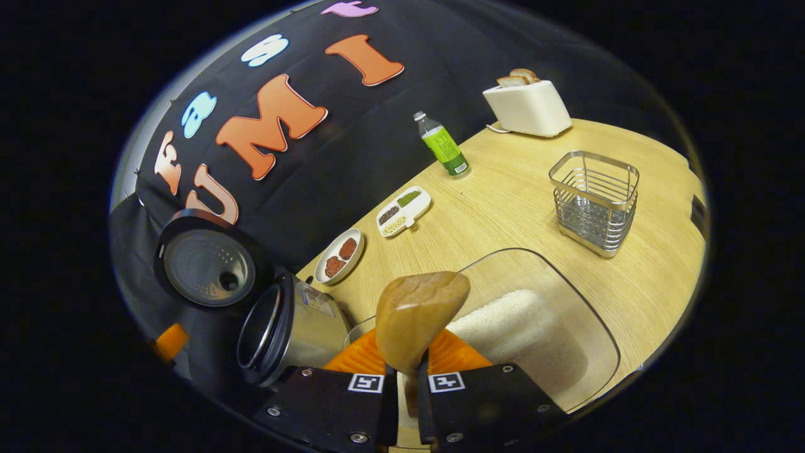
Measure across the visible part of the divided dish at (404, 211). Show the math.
Actual span ≈ 16.5 cm
Edge pixels: (379, 232), (427, 192)
Apparent span = √((427 − 379)² + (232 − 192)²) = 62 px
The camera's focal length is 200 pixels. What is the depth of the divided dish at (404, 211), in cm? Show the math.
Distance from the camera = focal length × actual span ÷ apparent span = 200 × 16.5 ÷ 62 = 53.2 cm
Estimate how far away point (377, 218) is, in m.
0.572
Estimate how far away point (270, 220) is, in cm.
64.8
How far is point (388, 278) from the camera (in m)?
0.380
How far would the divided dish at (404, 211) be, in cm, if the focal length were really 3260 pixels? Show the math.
Distance from the camera = focal length × actual span ÷ apparent span = 3260 × 16.5 ÷ 62 = 867.6 cm
